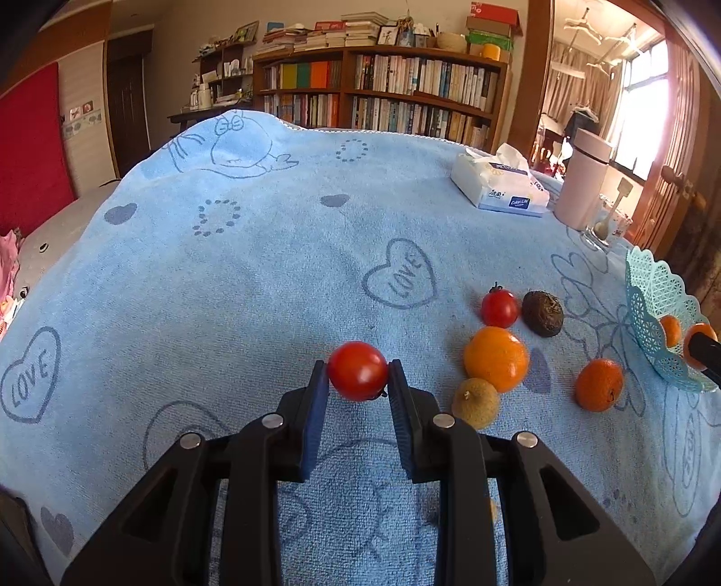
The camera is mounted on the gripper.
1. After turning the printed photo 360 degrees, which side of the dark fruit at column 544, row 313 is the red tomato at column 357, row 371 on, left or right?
left
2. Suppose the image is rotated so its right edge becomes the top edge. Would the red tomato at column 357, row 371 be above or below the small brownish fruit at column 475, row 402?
below
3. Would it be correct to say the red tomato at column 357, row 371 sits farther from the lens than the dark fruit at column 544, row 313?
no
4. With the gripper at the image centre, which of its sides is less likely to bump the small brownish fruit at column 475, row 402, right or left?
left
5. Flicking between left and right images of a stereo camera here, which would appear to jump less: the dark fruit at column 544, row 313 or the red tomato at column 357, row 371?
the dark fruit
